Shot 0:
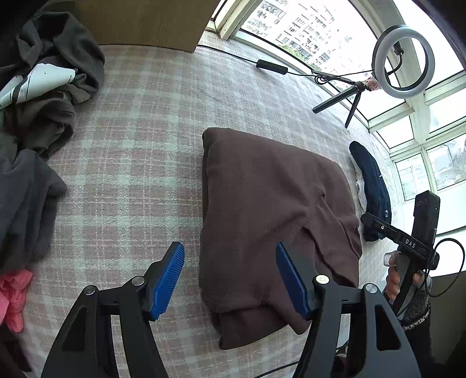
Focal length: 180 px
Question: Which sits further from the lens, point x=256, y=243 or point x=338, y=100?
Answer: Comparing point x=338, y=100 with point x=256, y=243, the object at greater depth is point x=338, y=100.

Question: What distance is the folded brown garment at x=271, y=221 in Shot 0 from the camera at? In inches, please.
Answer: The estimated depth of the folded brown garment at x=271, y=221 in Shot 0 from the camera is 6.0 in.

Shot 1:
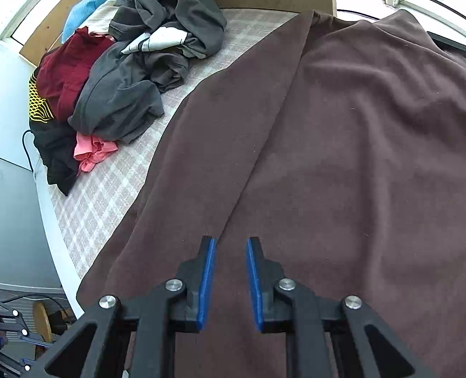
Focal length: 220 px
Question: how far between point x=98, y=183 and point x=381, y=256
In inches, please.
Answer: As the crow flies, point x=98, y=183 to point x=381, y=256 is 15.5 in.

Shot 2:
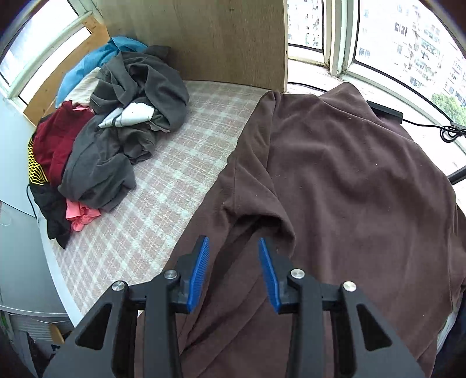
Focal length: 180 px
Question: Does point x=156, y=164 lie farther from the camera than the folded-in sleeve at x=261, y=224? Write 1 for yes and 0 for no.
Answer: 1

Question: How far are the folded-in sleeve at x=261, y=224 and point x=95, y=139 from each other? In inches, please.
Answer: Measured point to point, the folded-in sleeve at x=261, y=224 and point x=95, y=139 are 11.0 in apart.

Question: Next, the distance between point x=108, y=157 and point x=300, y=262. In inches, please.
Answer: Between point x=108, y=157 and point x=300, y=262, the distance is 11.9 in.

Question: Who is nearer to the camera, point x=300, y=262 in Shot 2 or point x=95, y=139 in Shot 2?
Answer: Comparing how far point x=300, y=262 in Shot 2 and point x=95, y=139 in Shot 2 are from the camera, the nearer is point x=300, y=262 in Shot 2.

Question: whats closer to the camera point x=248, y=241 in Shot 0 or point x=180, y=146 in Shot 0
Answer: Of point x=248, y=241 in Shot 0 and point x=180, y=146 in Shot 0, the camera is closer to point x=248, y=241 in Shot 0.

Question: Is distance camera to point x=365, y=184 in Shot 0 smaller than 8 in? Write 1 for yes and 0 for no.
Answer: 0

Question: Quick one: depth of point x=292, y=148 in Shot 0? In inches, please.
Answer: Relative to the camera, point x=292, y=148 in Shot 0 sits at a depth of 7.9 in.

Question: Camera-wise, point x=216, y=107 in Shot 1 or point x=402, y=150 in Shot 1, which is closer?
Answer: The nearer to the camera, of point x=216, y=107 in Shot 1 and point x=402, y=150 in Shot 1, is point x=402, y=150 in Shot 1.

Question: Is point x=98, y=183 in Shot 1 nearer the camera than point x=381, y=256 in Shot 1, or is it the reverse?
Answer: Of point x=98, y=183 in Shot 1 and point x=381, y=256 in Shot 1, the lower depth value goes to point x=381, y=256 in Shot 1.

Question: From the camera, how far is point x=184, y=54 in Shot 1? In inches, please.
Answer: Along the camera's viewing axis, point x=184, y=54 in Shot 1 is 10.7 in out.

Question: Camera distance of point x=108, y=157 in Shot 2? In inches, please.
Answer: Point x=108, y=157 in Shot 2 is at a depth of 9.2 in.

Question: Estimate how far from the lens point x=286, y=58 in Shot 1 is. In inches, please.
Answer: The range from the camera to point x=286, y=58 in Shot 1 is 8.0 in.

